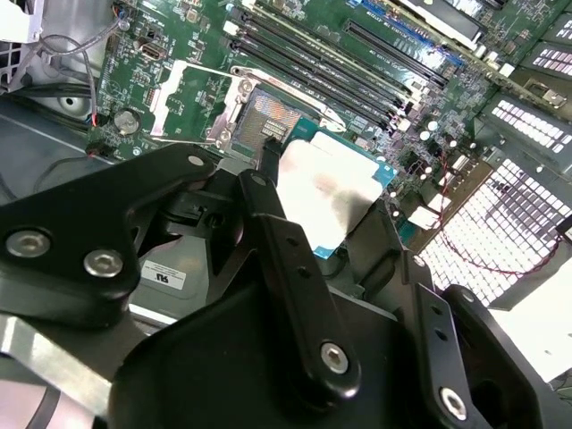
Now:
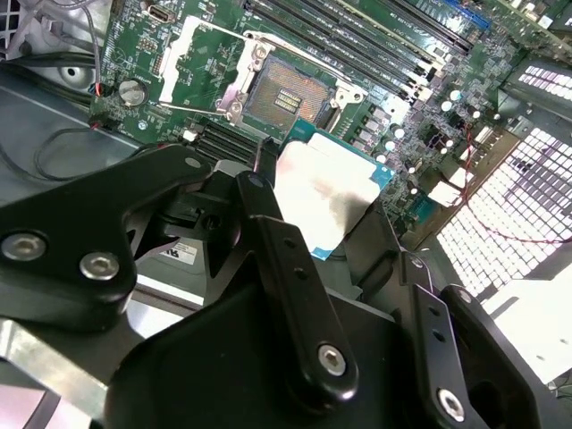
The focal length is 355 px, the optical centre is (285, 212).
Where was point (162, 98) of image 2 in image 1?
[153, 133]
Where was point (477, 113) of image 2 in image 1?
[454, 143]
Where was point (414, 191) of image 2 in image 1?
[396, 214]
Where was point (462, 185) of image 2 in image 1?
[439, 211]
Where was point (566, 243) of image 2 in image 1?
[526, 275]
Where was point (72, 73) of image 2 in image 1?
[71, 103]
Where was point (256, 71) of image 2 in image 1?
[243, 103]
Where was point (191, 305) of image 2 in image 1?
hidden
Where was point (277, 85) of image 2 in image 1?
[263, 115]
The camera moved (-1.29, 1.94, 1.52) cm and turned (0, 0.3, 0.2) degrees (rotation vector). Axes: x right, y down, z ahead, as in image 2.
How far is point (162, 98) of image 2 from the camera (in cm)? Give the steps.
In image 1: (153, 133)
Lens distortion: small
With the camera's turn undone = (153, 133) rotated by (0, -0.3, -0.2) degrees = (151, 133)
Shift in y = 133 - 98 = 35 px
Pixels from centre = 133 - 212 = -79 px
Depth = (focal length * move down - pixels from centre * move ahead) / shift = (355 * 1.94 - (-79) * 1.52) / 35 = (688.7 - (-120.08)) / 35 = 808.78 / 35 = 23.1 cm
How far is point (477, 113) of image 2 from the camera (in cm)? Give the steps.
In image 1: (454, 143)
Lens distortion: small
With the camera's turn undone = (454, 143) rotated by (0, -0.3, -0.2) degrees = (451, 143)
Shift in y = 143 - 113 = 30 px
Pixels from centre = 143 - 212 = -69 px
Depth = (focal length * move down - pixels from centre * move ahead) / shift = (355 * 1.94 - (-69) * 1.52) / 30 = (688.7 - (-104.88)) / 30 = 793.58 / 30 = 26.5 cm
